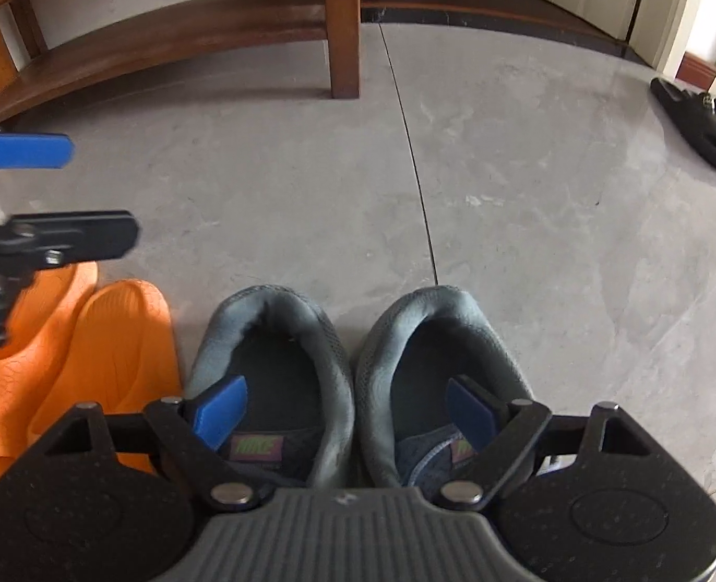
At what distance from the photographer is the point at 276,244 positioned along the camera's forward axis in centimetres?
31.6

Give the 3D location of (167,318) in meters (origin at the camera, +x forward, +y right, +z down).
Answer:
(0.261, -0.139, 0.020)

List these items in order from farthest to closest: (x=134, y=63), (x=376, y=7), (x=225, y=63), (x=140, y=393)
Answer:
(x=376, y=7) > (x=225, y=63) > (x=134, y=63) > (x=140, y=393)

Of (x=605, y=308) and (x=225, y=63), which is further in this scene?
(x=225, y=63)

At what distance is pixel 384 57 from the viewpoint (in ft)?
1.657

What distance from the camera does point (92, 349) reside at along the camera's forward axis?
23.6 cm

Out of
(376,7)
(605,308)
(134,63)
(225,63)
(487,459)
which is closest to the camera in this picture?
(487,459)

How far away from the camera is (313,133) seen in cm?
39.6

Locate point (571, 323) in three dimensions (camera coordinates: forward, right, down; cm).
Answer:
(27.6, 16.9, 2.6)

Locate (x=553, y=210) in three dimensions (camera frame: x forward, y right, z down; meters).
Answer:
(0.339, 0.190, -0.077)

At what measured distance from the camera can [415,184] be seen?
1.157 ft

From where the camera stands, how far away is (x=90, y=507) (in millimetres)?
44

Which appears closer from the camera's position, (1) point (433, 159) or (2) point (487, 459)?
(2) point (487, 459)

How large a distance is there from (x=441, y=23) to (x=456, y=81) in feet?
0.931

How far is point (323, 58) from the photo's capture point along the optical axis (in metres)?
0.496

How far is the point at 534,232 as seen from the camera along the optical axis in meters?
0.324

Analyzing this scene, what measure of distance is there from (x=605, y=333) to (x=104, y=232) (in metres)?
0.333

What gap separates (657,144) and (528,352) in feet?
1.433

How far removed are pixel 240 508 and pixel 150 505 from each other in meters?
0.015

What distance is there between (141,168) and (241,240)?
0.632ft

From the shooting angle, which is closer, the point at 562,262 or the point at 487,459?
the point at 487,459

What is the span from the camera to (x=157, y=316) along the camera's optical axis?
0.252m

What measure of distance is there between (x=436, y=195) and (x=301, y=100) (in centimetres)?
22.1
